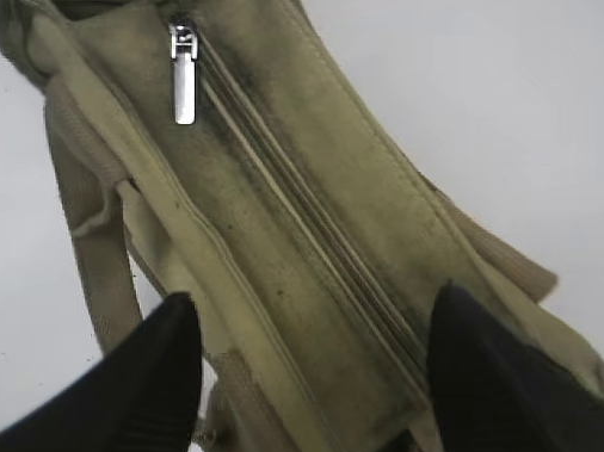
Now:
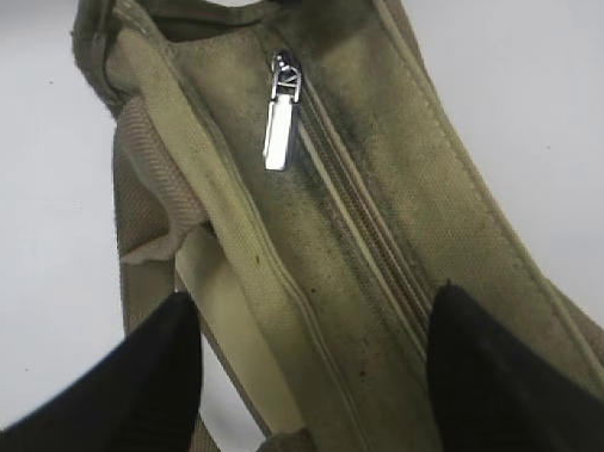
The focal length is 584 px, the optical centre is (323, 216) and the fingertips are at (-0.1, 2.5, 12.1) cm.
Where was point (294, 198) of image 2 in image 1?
[206, 147]
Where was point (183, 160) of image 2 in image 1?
[101, 127]
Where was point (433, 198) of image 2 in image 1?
[327, 128]
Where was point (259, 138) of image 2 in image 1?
[168, 97]
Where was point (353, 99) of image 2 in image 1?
[248, 50]
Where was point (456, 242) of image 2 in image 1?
[351, 163]
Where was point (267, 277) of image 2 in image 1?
[185, 220]
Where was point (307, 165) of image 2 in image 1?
[213, 115]
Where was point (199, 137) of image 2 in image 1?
[110, 103]
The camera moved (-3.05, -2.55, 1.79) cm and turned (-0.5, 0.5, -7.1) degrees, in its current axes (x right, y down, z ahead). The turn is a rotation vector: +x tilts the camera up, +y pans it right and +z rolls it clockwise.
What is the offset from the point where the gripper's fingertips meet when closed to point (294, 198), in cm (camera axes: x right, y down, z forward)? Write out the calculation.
Same point in image 1: (206, 147)
Lens distortion: small
Corrected for the turn = (206, 147) rotated by (0.5, -0.5, 7.1) degrees = (210, 127)
Shift in x = 210 - 294 = -84 px
Pixels from centre = 210 - 323 = -113 px
Depth = (focal length * move right - pixels from centre * move ahead) / shift = (584 * (-3.05) - (-113) * 1.79) / (-84) = (-1781.2 - (-202.27)) / (-84) = -1578.93 / (-84) = 18.8 cm
Right of the camera = (x - centre x) * depth / focal length = (294 - 323) * 18.8 / 584 = -0.9 cm
Down from the camera = (y - centre y) * depth / focal length = (198 - 216) * 18.8 / 584 = -0.6 cm
Offset = (right, down, depth) - fingertips = (-0.9, -0.6, 18.8) - (-0.1, 2.5, 12.1) = (-0.8, -3.1, 6.7) cm
Is that point where the fingertips would close? no
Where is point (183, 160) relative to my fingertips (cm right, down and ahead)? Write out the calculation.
Same point in image 1: (101, 127)
Lens distortion: small
Corrected for the turn = (101, 127) rotated by (0.5, -0.5, 7.1) degrees = (108, 94)
Shift in x = 108 - 183 = -75 px
Pixels from centre = 108 - 323 = -215 px
Depth = (focal length * move right - pixels from centre * move ahead) / shift = (584 * (-3.05) - (-215) * 1.79) / (-75) = (-1781.2 - (-384.85)) / (-75) = -1396.35 / (-75) = 18.6 cm
Right of the camera = (x - centre x) * depth / focal length = (183 - 323) * 18.6 / 584 = -4.5 cm
Down from the camera = (y - centre y) * depth / focal length = (160 - 216) * 18.6 / 584 = -1.8 cm
Offset = (right, down, depth) - fingertips = (-4.5, -1.8, 18.6) - (-0.1, 2.5, 12.1) = (-4.4, -4.3, 6.5) cm
Is that point where the fingertips would close? no
